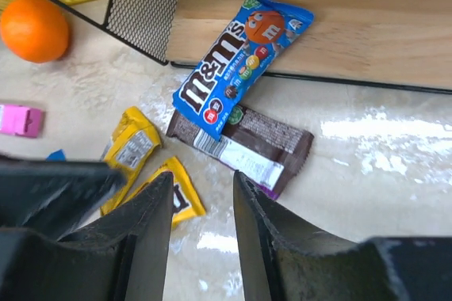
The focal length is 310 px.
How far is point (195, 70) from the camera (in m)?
0.27
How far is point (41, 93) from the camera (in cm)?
42.3
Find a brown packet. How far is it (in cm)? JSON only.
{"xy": [258, 146], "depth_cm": 26.3}
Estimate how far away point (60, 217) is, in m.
0.19
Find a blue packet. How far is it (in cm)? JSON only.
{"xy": [266, 25], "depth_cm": 24.5}
